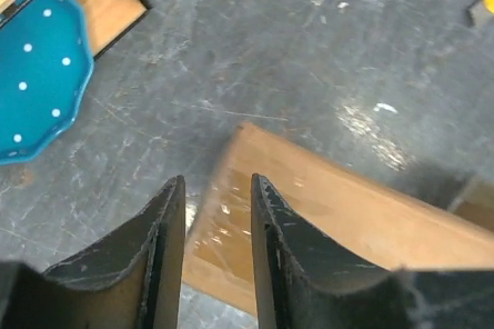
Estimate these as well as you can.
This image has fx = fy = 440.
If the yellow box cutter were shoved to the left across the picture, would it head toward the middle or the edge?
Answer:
The middle.
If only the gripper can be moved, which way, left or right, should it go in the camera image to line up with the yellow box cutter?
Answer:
Right.
